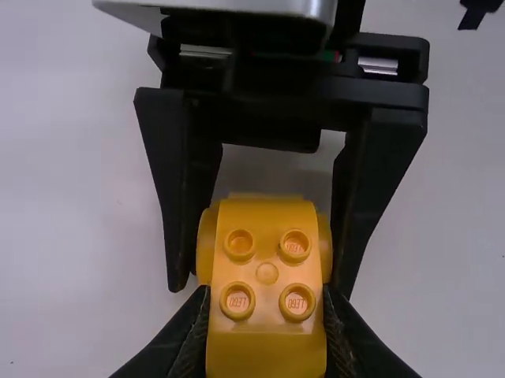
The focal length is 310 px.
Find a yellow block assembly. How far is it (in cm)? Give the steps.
Position in the image: (262, 247)
Edge pixels: (211, 287), (322, 287)
Apparent size = 322 - 211 = 111 px
Real size ≈ 3.1 cm
Depth = focal length · real size / apparent size = 310 · 3.1 / 111 = 8.7 cm
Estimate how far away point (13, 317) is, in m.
0.134
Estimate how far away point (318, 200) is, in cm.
16.8
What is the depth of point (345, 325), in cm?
6.7
